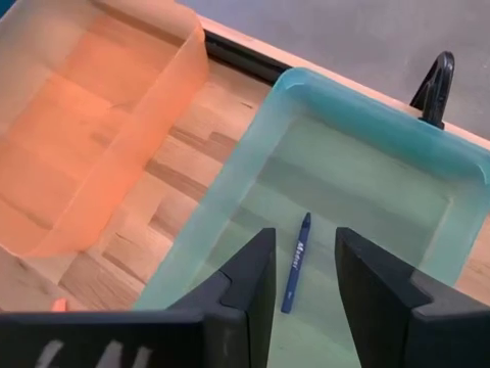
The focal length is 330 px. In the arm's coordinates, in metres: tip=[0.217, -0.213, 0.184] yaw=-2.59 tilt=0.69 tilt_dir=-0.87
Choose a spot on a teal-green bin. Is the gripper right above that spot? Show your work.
Teal-green bin: at (455, 219)
Spot straight below the gripper: (315, 274)
Offset right in the picture ≈ 0.125 m
Offset up in the picture ≈ 0.047 m
Picture right, in the arm's axes = (cos(yaw), sin(yaw)) = (cos(-2.59), sin(-2.59)) = (-0.852, -0.524)
Picture up, in the arm's axes = (-sin(yaw), cos(yaw)) = (0.524, -0.852)
Move = offset right × picture right + offset up × picture up = 0.125 × (-0.852, -0.524) + 0.047 × (0.524, -0.852) = (-0.082, -0.106) m
Goal = tip + move = (0.217, -0.213) + (-0.082, -0.106) = (0.135, -0.319) m
Length of the move = √((-0.082)² + (-0.106)²) = 0.134 m
Lined up (within 0.02 m)? 0.134 ≥ 0.02, so no
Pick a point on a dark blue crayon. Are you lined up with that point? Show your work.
Dark blue crayon: at (294, 262)
Spot straight below the gripper: (315, 274)
Offset right in the picture ≈ -0.018 m
Offset up in the picture ≈ 0.010 m
Picture right, in the arm's axes = (cos(yaw), sin(yaw)) = (cos(-2.59), sin(-2.59)) = (-0.852, -0.524)
Picture up, in the arm's axes = (-sin(yaw), cos(yaw)) = (0.524, -0.852)
Move = offset right × picture right + offset up × picture up = -0.018 × (-0.852, -0.524) + 0.010 × (0.524, -0.852) = (0.021, 0.001) m
Goal = tip + move = (0.217, -0.213) + (0.021, 0.001) = (0.238, -0.212) m
Length of the move = √(0.021² + 0.001²) = 0.021 m
Lined up (within 0.02 m)? 0.021 ≥ 0.02, so no
